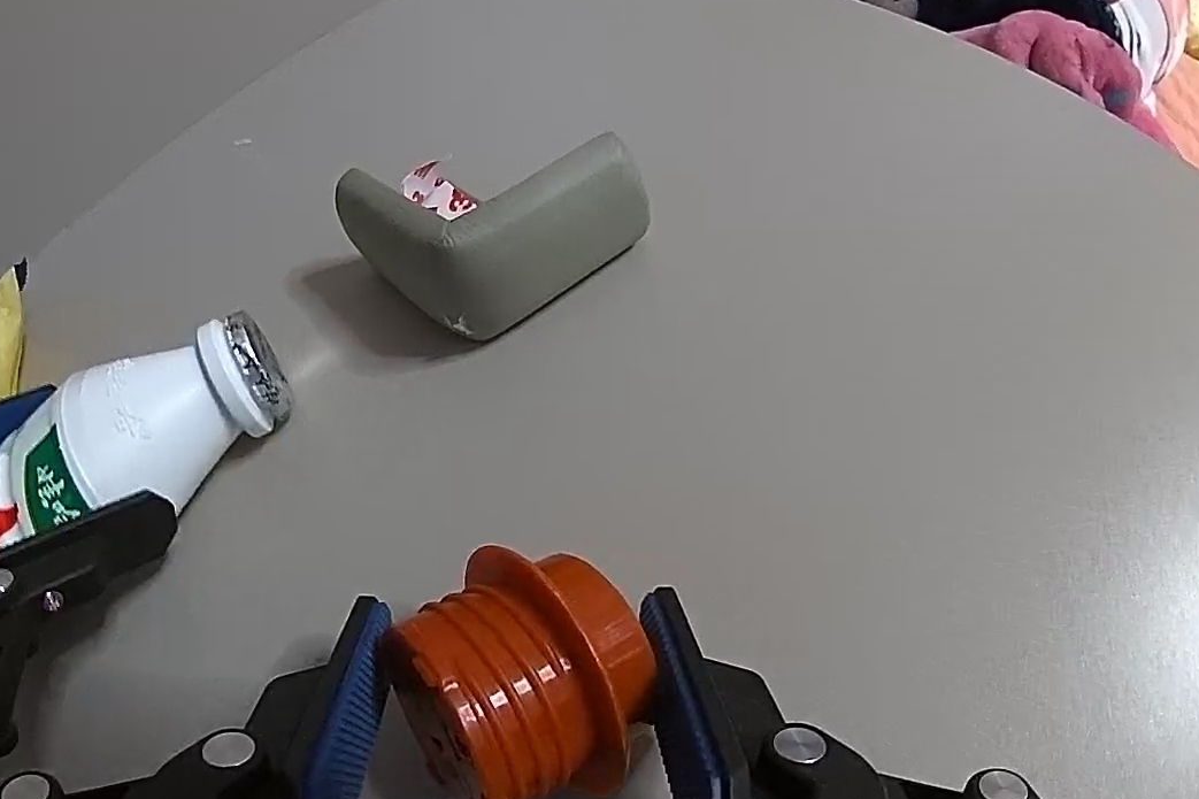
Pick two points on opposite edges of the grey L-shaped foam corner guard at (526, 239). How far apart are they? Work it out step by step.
True size: about 7.5 cm
Edges: (367, 262), (648, 223)
Size in pixels = sqrt((648 - 367)^2 + (262 - 223)^2) = 284 px
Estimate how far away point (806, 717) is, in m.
0.113
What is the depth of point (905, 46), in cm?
19.9
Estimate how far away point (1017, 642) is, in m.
0.106
